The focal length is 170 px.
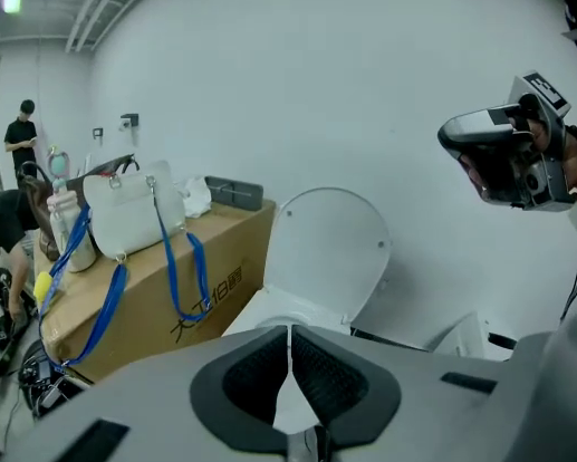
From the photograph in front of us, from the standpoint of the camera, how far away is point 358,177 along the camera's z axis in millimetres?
615

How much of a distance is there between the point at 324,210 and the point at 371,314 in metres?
0.69

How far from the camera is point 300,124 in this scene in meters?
0.63

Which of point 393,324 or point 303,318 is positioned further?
point 393,324

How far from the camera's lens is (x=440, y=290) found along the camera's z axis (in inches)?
23.92

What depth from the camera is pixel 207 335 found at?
532 millimetres

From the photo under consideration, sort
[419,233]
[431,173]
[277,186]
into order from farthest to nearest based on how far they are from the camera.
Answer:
[277,186]
[419,233]
[431,173]

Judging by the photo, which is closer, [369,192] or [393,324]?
[369,192]

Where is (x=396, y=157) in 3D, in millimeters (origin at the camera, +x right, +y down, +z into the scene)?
(393, -275, 534)

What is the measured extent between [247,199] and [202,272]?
1.216ft

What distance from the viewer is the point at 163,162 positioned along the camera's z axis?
0.37 m

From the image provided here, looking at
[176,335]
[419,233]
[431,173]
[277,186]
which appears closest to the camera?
[176,335]

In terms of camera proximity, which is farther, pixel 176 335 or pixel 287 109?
pixel 287 109

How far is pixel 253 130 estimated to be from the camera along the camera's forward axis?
706 millimetres

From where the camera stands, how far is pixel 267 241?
2.717 ft

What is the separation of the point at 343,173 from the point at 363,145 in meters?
0.13

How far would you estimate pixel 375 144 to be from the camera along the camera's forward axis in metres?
0.55

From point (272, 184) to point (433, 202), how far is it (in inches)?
26.56

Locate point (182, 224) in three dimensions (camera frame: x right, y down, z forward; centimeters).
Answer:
(-30.5, -2.1, 44.1)

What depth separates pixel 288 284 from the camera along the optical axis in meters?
0.60

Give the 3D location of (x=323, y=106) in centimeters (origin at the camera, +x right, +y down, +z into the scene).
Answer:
(13.1, -48.5, 57.2)

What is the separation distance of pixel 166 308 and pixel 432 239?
0.94m

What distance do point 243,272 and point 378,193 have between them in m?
0.64
